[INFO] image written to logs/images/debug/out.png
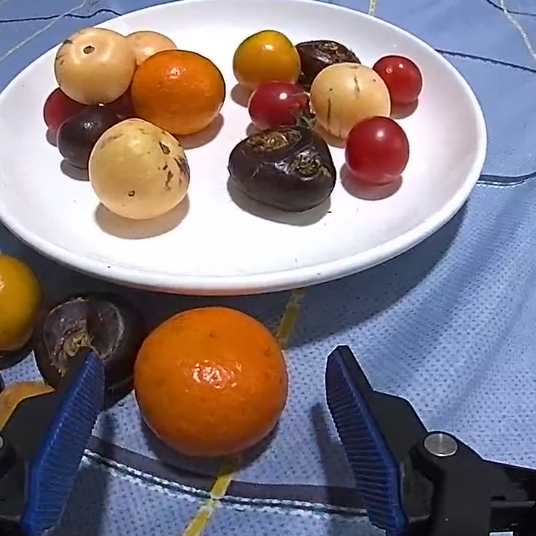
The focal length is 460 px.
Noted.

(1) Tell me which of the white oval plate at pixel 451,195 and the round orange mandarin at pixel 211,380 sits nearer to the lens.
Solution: the round orange mandarin
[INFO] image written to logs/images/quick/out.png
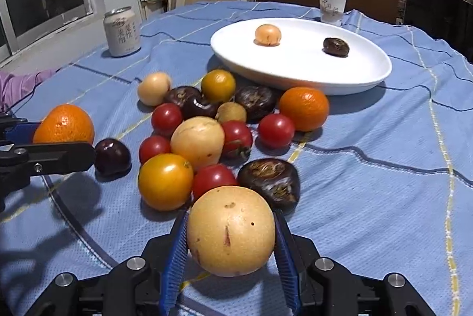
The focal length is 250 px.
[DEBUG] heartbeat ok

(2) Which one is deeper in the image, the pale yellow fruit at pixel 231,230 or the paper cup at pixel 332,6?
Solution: the paper cup
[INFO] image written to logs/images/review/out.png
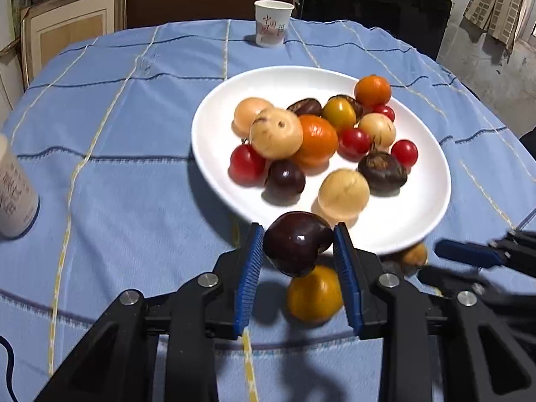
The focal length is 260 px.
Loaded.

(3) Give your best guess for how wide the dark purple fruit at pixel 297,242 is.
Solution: roughly 1.0 inches
